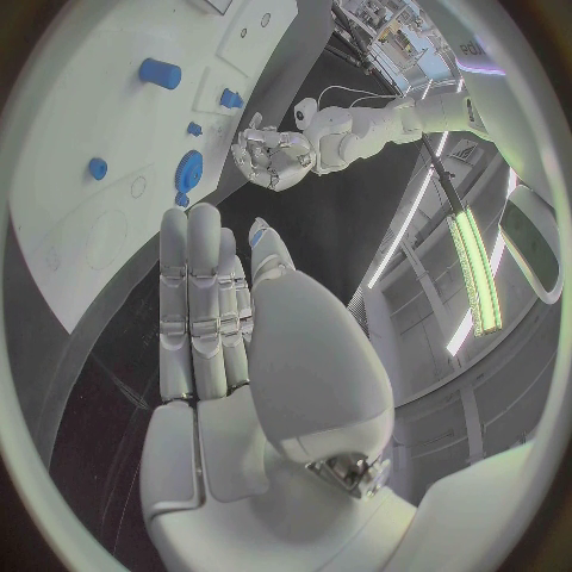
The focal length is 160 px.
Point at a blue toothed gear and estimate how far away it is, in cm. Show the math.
Location: (190, 172)
Opposite edges: (188, 151), (188, 191)
Apparent size = 191 − 151 = 40 px
Physical size ≈ 5.3 cm
Depth = focal length × physical size / apparent size = 160 × 5.3 / 40 = 21.2 cm
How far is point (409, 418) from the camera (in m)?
1.208
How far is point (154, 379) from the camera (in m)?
0.506
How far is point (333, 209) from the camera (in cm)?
111.5
